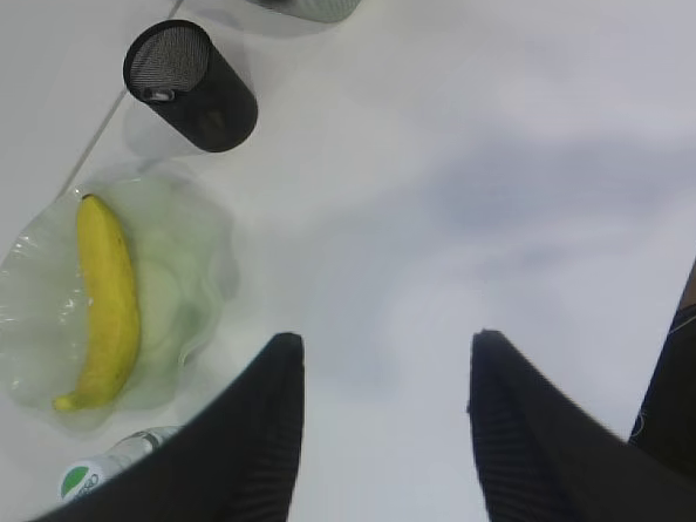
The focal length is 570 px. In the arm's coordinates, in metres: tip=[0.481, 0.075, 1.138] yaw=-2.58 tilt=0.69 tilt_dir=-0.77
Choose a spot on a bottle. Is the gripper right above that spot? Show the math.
Bottle: pixel (87, 474)
Where the gripper would land: (465, 391)
Offset right in the picture ≈ -0.205 m
Offset up in the picture ≈ -0.047 m
Picture right, in the arm's axes = (cos(yaw), sin(yaw)) = (cos(-2.58), sin(-2.58)) = (-0.846, -0.533)
Picture up, in the arm's axes = (-sin(yaw), cos(yaw)) = (0.533, -0.846)
Move = offset right × picture right + offset up × picture up = -0.205 × (-0.846, -0.533) + (-0.047) × (0.533, -0.846) = (0.148, 0.149) m
Goal = tip + move = (0.481, 0.075) + (0.148, 0.149) = (0.629, 0.224) m
Distance to move = √(0.148² + 0.149²) = 0.210 m
Lined up (within 0.02 m)? 0.210 ≥ 0.02, so no
